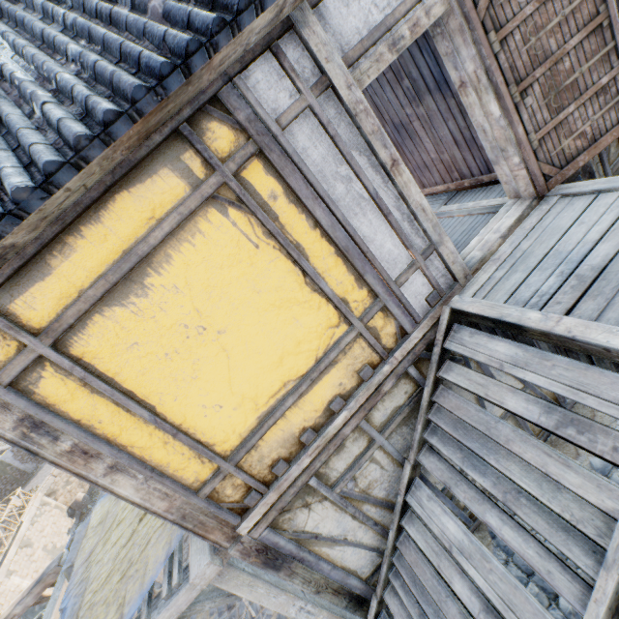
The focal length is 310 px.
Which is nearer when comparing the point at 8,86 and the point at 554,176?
the point at 8,86

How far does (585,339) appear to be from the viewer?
2100mm

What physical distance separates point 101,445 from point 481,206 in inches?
202

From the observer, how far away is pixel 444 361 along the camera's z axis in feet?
10.8

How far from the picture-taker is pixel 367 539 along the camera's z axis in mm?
3652

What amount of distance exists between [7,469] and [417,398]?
130 feet

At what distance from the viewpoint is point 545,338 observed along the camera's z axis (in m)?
2.40

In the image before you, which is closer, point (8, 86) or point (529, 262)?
point (8, 86)

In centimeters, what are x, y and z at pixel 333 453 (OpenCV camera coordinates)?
(24, 147, 316)

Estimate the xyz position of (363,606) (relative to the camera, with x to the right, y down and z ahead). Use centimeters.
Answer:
(66, 368, 383)

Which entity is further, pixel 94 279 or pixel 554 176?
pixel 554 176

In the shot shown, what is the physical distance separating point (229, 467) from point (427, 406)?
2.11 m

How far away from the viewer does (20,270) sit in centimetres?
204

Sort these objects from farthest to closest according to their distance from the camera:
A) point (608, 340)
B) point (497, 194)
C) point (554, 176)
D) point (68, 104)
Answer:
point (497, 194) → point (554, 176) → point (608, 340) → point (68, 104)

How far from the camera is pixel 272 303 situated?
106 inches

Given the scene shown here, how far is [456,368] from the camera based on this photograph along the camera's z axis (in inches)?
123

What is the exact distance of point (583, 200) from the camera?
9.98 ft

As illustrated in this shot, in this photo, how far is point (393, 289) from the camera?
10.1ft

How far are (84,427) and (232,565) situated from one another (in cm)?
217

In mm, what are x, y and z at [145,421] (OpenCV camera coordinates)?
(-1332, 908, 2516)

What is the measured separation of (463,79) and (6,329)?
14.5 feet

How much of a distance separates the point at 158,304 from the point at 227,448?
4.73 feet

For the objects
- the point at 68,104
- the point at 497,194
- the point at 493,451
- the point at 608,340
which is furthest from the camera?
the point at 497,194
